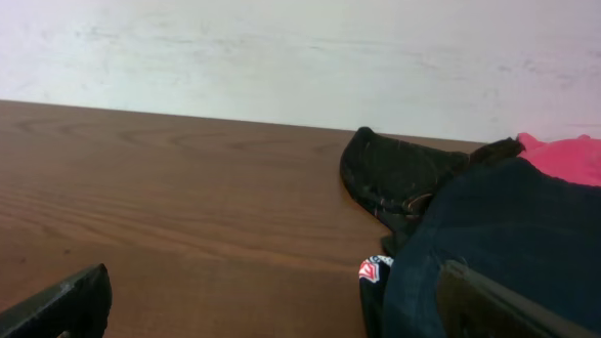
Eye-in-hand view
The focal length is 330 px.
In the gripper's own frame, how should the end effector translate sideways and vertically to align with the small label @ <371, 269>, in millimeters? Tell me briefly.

Move 95 millimetres to the right and 149 millimetres down.

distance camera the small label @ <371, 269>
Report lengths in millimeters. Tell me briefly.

Estimated at 317 millimetres.

